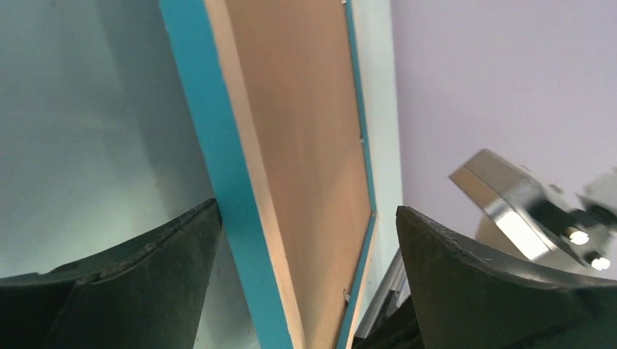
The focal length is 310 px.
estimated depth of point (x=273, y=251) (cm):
15.4
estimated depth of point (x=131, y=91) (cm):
15.6
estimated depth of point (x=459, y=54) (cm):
65.4
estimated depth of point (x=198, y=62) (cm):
12.7
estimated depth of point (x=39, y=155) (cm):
12.3
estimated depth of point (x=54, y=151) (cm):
12.7
